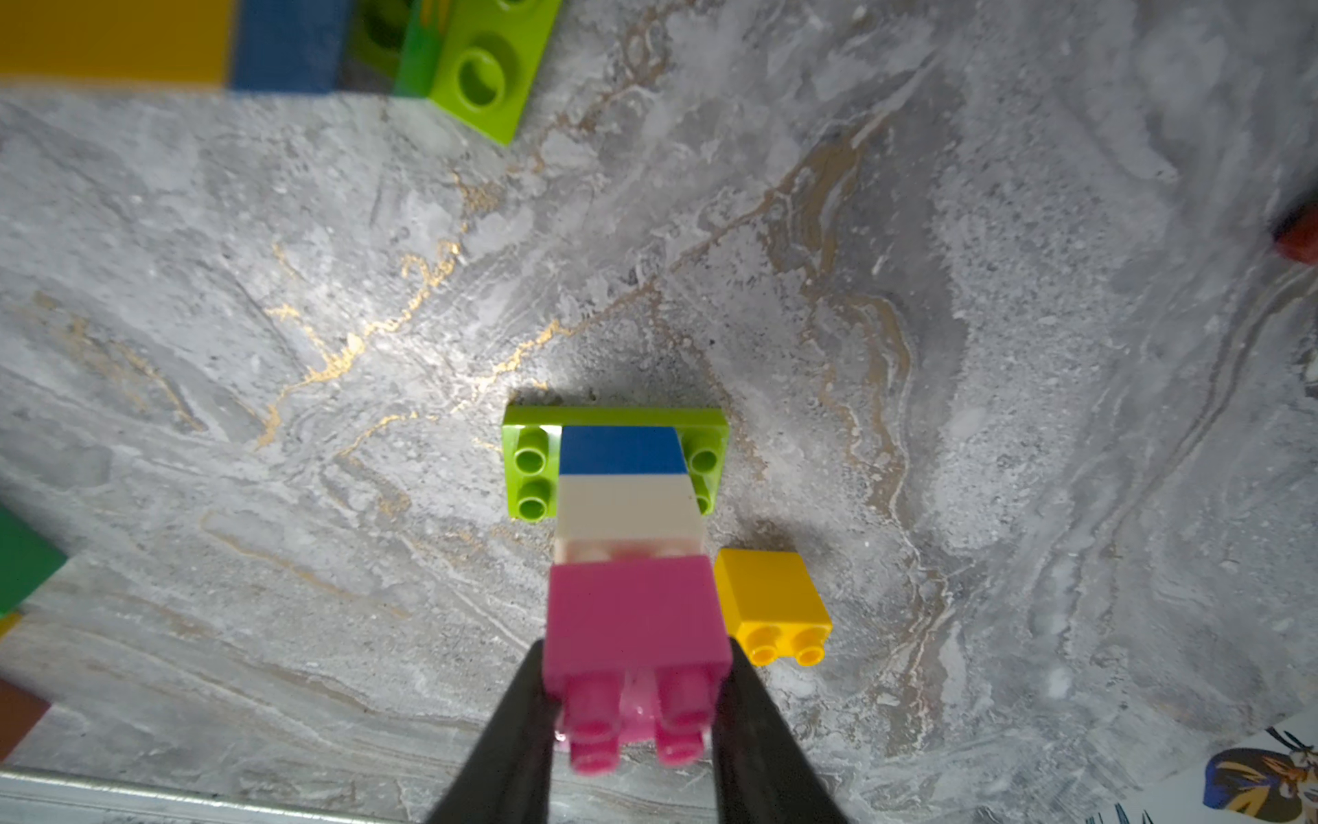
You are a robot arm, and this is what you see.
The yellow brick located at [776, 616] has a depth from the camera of 14 cm.
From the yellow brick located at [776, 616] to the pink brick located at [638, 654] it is 8 cm.
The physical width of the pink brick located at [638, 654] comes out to 3 cm.
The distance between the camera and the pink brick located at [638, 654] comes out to 8 cm.
